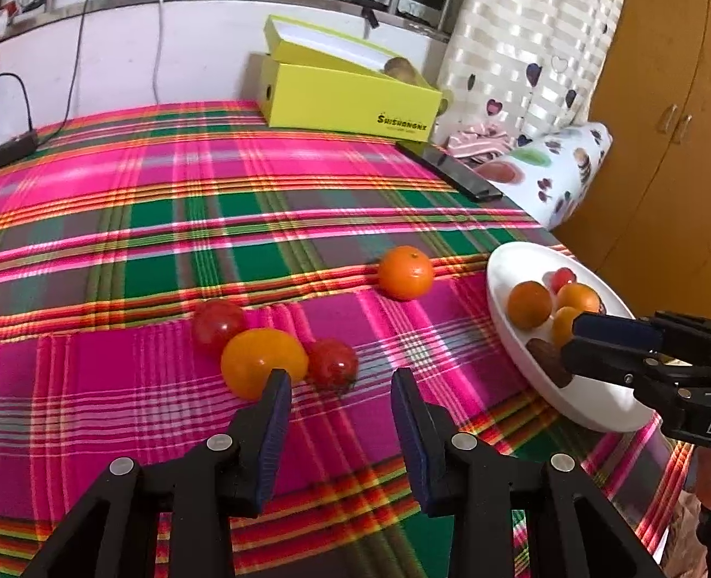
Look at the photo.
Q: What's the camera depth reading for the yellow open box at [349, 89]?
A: The photo places the yellow open box at [349, 89] at a depth of 41.5 centimetres.
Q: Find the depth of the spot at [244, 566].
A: From the viewpoint of this photo, the spot at [244, 566] is 9.3 centimetres away.
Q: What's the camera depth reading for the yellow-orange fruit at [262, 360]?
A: The distance between the camera and the yellow-orange fruit at [262, 360] comes out to 13.5 centimetres.
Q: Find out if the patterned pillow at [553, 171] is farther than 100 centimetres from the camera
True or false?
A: false
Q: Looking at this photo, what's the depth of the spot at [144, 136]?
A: From the viewpoint of this photo, the spot at [144, 136] is 33.6 centimetres away.
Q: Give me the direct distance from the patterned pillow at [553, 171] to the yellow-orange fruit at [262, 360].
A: Straight-line distance, the patterned pillow at [553, 171] to the yellow-orange fruit at [262, 360]: 67.2 centimetres.
